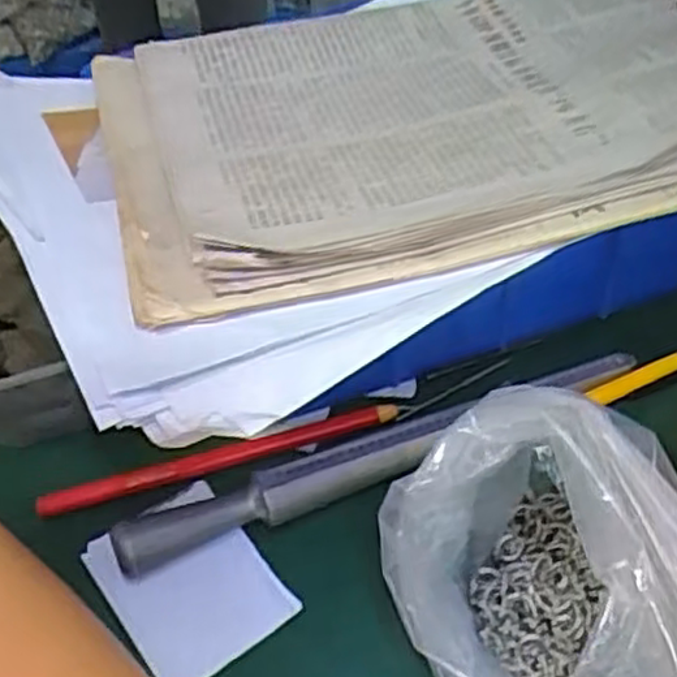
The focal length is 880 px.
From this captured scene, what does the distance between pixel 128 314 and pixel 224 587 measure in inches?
4.48

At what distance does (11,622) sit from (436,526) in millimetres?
145

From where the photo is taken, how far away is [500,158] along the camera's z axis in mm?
367

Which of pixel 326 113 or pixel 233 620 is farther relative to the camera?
pixel 326 113

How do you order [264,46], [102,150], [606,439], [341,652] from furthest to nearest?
[264,46], [102,150], [341,652], [606,439]

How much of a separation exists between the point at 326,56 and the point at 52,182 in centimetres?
14.4

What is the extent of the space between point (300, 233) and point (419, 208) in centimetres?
4.7

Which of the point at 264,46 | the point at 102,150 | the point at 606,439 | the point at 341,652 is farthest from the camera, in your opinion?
the point at 264,46

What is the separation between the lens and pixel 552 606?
316 mm

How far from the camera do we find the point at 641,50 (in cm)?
41.6

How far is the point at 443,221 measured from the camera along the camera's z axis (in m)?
0.337

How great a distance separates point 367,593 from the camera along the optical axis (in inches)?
13.39

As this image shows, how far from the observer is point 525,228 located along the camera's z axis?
0.334 metres

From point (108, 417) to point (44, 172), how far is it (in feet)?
0.487

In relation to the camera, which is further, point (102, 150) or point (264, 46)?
point (264, 46)

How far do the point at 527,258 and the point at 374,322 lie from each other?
6.6cm

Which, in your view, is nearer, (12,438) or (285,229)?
(285,229)

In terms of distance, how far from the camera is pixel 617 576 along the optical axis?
10.75 inches

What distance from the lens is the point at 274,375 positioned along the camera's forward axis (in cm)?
29.6

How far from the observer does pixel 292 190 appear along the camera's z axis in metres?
0.358

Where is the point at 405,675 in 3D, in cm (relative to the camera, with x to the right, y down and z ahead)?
(2.5, 12.5, 32.2)

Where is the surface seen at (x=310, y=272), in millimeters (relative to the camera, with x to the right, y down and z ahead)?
(-10, -24, 323)

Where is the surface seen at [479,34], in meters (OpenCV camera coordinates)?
(0.071, -0.151, 0.446)
